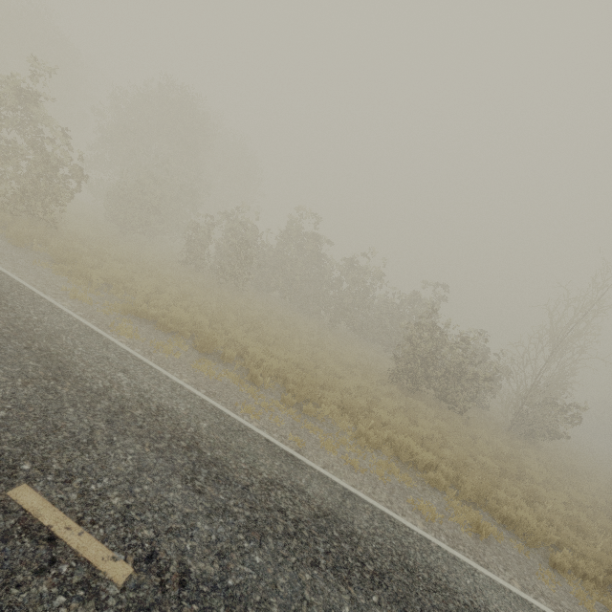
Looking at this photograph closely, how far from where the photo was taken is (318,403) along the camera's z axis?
9.80 meters

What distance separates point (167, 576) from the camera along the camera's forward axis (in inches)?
121

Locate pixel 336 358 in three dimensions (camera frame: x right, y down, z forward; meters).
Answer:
(1.54, 2.66, 15.63)

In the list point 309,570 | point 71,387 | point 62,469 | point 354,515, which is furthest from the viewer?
point 354,515

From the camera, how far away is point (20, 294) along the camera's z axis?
7.08 meters

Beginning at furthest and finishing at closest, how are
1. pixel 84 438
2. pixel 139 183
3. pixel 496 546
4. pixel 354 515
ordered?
1. pixel 139 183
2. pixel 496 546
3. pixel 354 515
4. pixel 84 438

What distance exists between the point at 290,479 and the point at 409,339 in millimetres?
12542

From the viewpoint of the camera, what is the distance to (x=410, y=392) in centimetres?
1605

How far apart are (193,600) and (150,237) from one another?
25.1m

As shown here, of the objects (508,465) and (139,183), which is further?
(139,183)

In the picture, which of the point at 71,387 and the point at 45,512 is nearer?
the point at 45,512

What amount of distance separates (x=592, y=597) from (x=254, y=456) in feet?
27.1

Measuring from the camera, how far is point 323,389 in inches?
443

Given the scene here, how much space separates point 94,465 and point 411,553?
16.6 ft

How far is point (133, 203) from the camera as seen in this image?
19.2m

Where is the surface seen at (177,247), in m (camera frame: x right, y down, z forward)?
(-11.28, -5.16, 26.83)

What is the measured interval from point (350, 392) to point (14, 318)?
1048cm

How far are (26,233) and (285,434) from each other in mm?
11820

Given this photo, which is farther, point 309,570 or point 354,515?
point 354,515

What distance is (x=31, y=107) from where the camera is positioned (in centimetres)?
1136

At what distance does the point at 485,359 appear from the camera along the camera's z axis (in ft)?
66.6

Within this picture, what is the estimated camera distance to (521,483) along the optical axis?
1155cm

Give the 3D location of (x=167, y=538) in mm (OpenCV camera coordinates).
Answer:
(-1540, 2595, 3410)
